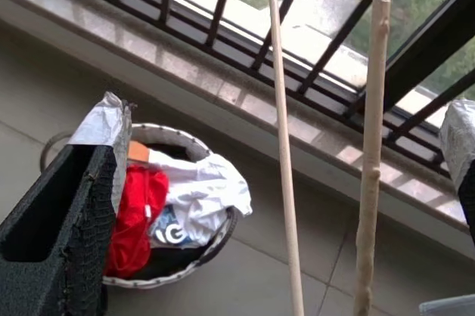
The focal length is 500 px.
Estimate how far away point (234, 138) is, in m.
1.42
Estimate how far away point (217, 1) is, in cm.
103.8
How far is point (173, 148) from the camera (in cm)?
111.2
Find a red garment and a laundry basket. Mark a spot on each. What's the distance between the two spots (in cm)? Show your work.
Red garment: pixel (132, 219), depth ≈ 91.7 cm
Laundry basket: pixel (152, 283), depth ≈ 95.5 cm
Gap in the image plane ≈ 13.5 cm
Depth gap = 95.5 - 91.7 = 3.8 cm
Straight-line distance = sqrt(gap in the image plane^2 + depth gap^2) = sqrt(13.5^2 + 3.8^2) = 14.0 cm
